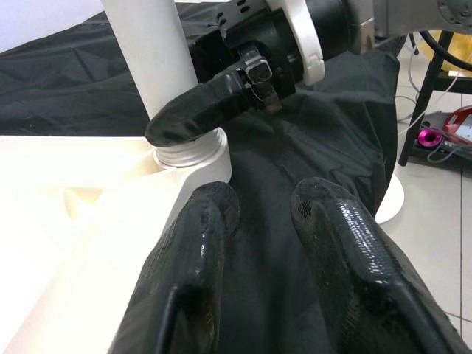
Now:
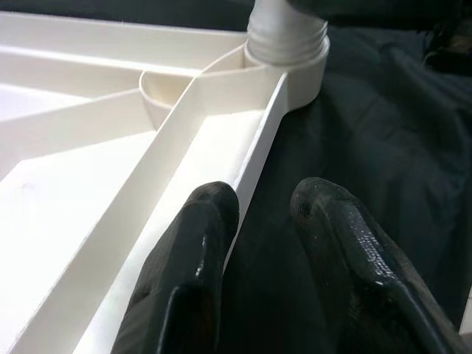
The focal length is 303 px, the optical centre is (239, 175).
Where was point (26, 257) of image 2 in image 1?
out of view
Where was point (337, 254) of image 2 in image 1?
on the gripper
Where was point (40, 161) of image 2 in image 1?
out of view
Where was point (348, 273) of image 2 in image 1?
on the gripper
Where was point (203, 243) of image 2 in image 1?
on the gripper
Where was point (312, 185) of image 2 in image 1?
on the gripper
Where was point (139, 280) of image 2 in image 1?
on the gripper
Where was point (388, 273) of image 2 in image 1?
on the gripper
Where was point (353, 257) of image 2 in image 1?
on the gripper
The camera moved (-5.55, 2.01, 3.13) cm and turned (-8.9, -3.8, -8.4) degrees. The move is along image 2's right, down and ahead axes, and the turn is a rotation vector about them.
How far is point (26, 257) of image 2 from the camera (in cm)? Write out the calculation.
Same point in image 1: out of view, so can't triangulate
Depth by eye: about 15.7 cm
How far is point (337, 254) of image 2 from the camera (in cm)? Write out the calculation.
Same point in image 1: it moves with the camera, so can't triangulate
Depth by eye: about 6.5 cm
